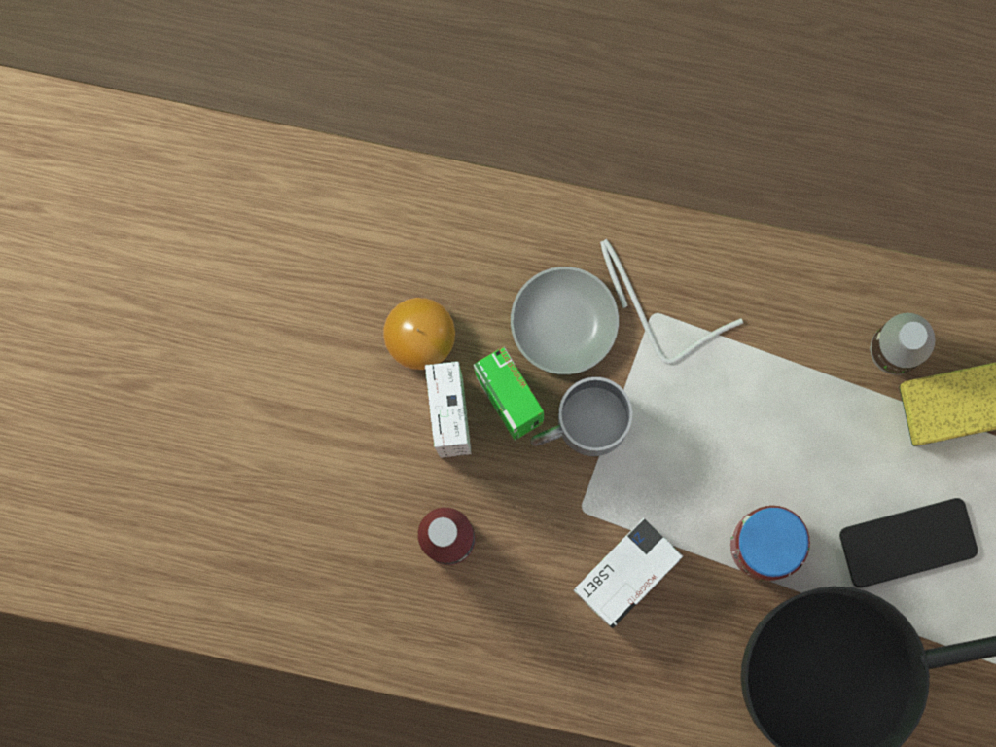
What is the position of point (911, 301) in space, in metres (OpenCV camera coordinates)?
(0.470, -0.082, 3.412)

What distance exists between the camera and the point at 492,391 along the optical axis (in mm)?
3233

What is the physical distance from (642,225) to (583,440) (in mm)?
255

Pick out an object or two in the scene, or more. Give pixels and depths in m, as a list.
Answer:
- pot [841,670]: 3.371 m
- box [627,573]: 3.310 m

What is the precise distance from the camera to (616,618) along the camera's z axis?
3306mm

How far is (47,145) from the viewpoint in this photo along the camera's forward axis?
3.439 m

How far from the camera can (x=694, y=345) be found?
3403 millimetres

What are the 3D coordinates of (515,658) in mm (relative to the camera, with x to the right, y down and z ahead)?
(20, 320, 3383)

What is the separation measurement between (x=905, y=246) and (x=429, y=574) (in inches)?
41.44

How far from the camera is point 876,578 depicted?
337.5 cm

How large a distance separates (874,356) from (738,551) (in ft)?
0.923

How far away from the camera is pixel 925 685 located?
3.265 meters

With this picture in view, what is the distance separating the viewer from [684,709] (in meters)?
3.375

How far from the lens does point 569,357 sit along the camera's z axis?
3403 millimetres

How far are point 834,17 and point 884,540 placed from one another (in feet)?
3.392
